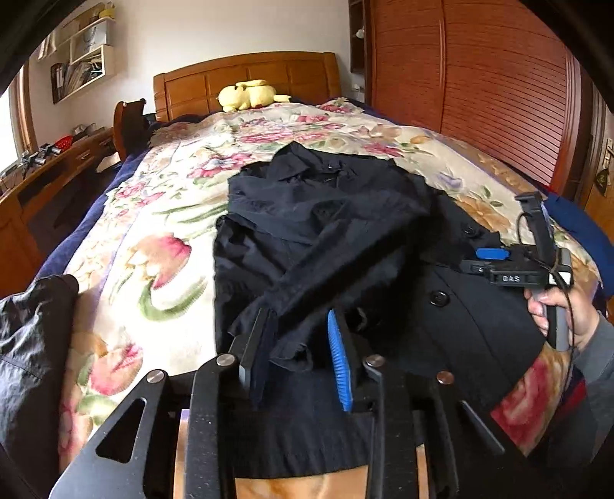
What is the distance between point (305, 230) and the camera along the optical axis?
322mm

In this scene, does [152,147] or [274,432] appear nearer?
[274,432]

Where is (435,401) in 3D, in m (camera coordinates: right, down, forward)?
(0.042, 0.045, 0.056)

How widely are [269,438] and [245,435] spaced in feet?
0.058

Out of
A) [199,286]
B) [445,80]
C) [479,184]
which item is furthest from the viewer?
[445,80]

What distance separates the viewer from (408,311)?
0.220 metres

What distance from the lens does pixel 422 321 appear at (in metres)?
0.208

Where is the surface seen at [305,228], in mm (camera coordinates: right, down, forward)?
(5, -40, 323)

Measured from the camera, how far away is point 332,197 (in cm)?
39.5

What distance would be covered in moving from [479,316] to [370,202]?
0.246 m

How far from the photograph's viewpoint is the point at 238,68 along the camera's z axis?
4.022 feet

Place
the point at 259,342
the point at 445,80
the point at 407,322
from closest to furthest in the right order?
the point at 259,342 → the point at 407,322 → the point at 445,80

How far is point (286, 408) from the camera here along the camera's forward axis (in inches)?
6.09

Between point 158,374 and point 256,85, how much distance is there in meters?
1.600

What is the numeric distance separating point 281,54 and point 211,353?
1.883 m

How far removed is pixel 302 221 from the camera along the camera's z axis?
12.87 inches

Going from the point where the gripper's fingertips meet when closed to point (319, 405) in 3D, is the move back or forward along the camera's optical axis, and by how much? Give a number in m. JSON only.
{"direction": "forward", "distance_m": 0.026}

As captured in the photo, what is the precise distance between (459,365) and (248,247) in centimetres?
28.2

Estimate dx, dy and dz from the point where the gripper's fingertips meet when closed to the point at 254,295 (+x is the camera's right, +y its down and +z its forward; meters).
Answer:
(-0.049, 0.005, 0.111)

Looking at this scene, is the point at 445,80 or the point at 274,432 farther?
the point at 445,80

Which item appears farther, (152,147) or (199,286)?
(152,147)

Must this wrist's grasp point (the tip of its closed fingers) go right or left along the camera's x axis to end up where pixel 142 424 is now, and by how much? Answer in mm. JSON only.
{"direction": "left", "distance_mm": 44}

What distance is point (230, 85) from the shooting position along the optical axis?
50.36 inches

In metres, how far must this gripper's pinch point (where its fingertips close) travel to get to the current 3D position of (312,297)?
0.077

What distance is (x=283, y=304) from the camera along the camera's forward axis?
0.661 feet

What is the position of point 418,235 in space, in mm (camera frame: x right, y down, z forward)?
(157, -30, 291)

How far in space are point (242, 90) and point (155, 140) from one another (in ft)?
1.989
